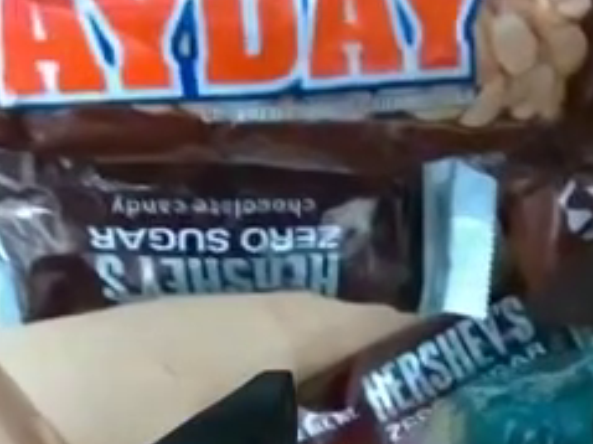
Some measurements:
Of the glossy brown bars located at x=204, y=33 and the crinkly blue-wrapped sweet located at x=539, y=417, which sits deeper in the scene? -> the crinkly blue-wrapped sweet
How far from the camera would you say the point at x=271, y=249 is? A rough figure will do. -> approx. 110 millimeters
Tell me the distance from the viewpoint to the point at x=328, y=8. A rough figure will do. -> approx. 80 millimeters
